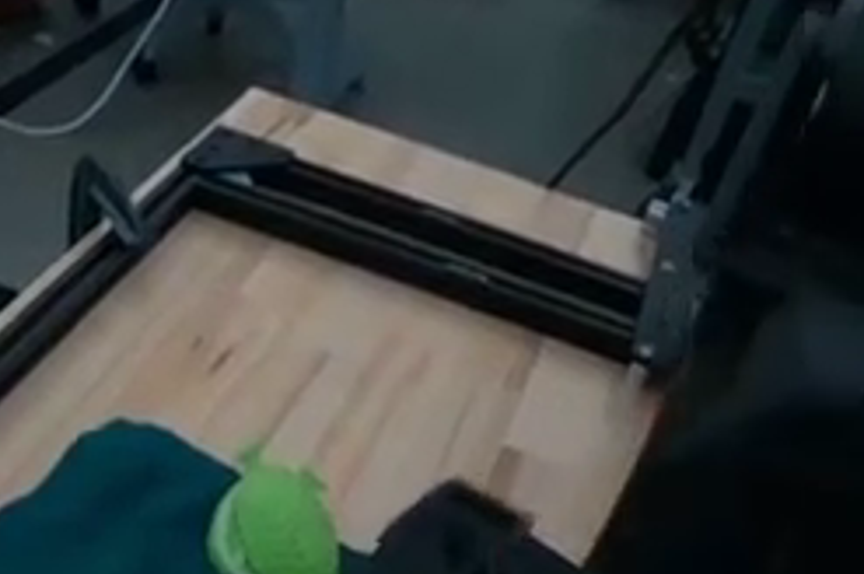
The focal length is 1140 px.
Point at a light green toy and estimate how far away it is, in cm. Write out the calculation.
Pixel: (274, 544)
Edge pixels: (221, 504), (338, 559)
Size in the image = √((338 − 221)² + (559 − 504)²) = 129 px
Real size ≈ 5.9 cm
Depth = focal length × real size ÷ size in the image = 1140 × 5.9 ÷ 129 = 52.1 cm
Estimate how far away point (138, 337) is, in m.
0.652
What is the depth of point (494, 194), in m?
0.838
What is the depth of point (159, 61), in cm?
281.4
